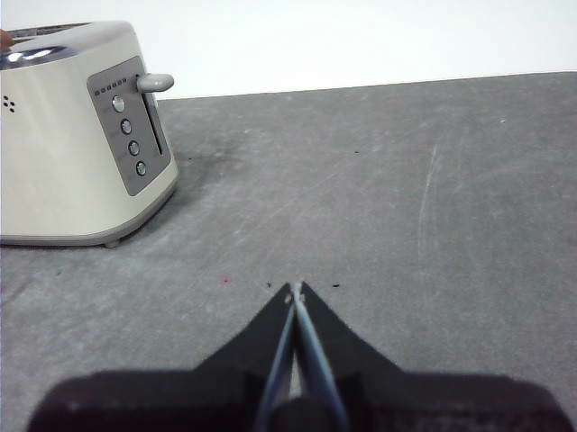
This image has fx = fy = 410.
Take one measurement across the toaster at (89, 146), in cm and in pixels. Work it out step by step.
Real size ≈ 19.7 cm
Opposite edges: (89, 23), (89, 245)
Size in pixels = 245 - 23 = 222 px
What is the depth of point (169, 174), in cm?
43.2
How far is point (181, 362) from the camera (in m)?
0.266
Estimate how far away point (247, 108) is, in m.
0.717
